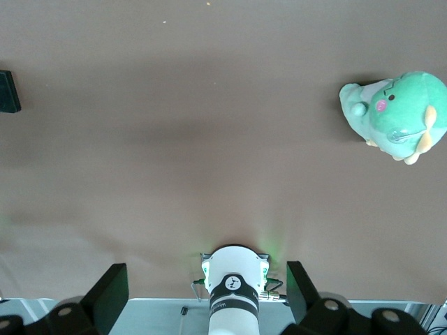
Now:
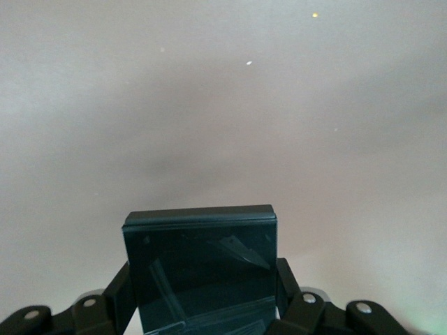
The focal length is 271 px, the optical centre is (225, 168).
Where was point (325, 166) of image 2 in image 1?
[205, 106]
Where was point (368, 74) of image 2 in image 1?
[237, 50]
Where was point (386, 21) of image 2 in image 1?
[250, 20]
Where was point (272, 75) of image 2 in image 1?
[178, 34]
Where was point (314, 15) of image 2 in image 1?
[208, 3]
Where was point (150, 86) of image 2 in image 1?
[98, 17]
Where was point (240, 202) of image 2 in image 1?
[147, 117]
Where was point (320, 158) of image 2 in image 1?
[202, 99]
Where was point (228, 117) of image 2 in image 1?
[146, 54]
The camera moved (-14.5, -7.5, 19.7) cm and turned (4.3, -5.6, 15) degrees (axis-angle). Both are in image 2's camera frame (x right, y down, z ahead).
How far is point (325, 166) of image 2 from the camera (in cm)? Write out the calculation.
Match in image 1: (205, 106)
Lens distortion: small
With the camera's turn undone = (205, 106) rotated by (-4.3, 5.6, -15) degrees = (219, 131)
Parallax in x = 219 - 325 = -106 px
Pixels from centre = 219 - 225 = -6 px
Depth = (focal length * move right - pixels from centre * move ahead) / parallax = (271 * (-14.5) - (-6) * 19.7) / (-106) = (-3929.5 - (-118.2)) / (-106) = -3811.3 / (-106) = 36.0 cm
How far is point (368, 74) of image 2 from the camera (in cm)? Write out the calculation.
Match in image 1: (237, 50)
Lens distortion: small
With the camera's turn undone = (237, 50) rotated by (-4.3, 5.6, -15) degrees = (235, 70)
Parallax in x = 235 - 368 = -133 px
Pixels from centre = 235 - 225 = 10 px
Depth = (focal length * move right - pixels from centre * move ahead) / parallax = (271 * (-14.5) - 10 * 19.7) / (-133) = (-3929.5 - 197) / (-133) = -4126.5 / (-133) = 31.0 cm
